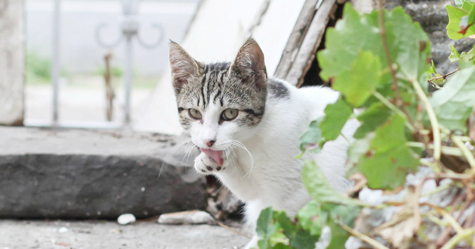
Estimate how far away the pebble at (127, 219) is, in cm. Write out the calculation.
Edge pixels: (117, 221), (135, 217)
Physical size: about 10.1 cm
Size in the image = sqrt((135 - 117)^2 + (221 - 217)^2) = 18 px
Focal length: about 450 px
Depth = focal length * physical size / size in the image = 450 * 10.1 / 18 = 252.5 cm
